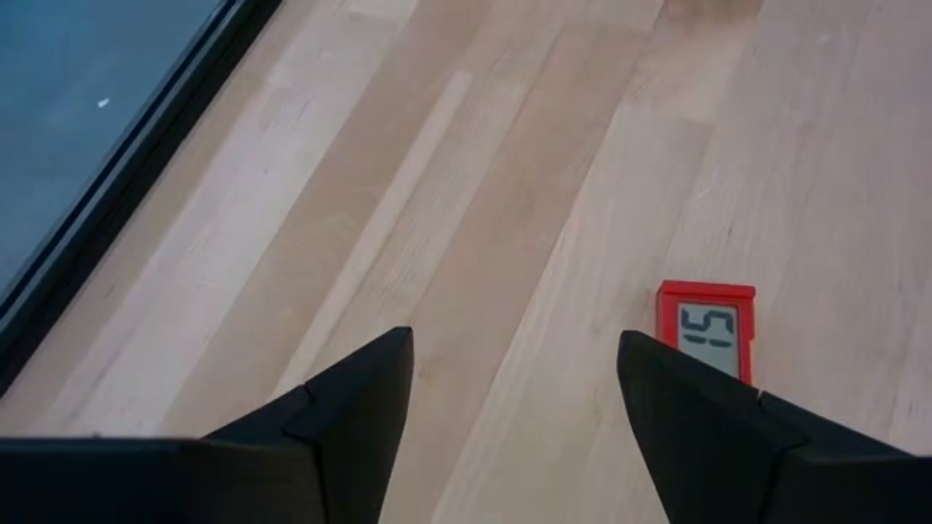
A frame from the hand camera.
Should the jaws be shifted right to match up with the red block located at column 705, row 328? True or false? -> true
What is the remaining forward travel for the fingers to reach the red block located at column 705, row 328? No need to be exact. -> Approximately 7 cm.
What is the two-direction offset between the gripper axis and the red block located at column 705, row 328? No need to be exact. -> 8 cm to the right; 3 cm down.
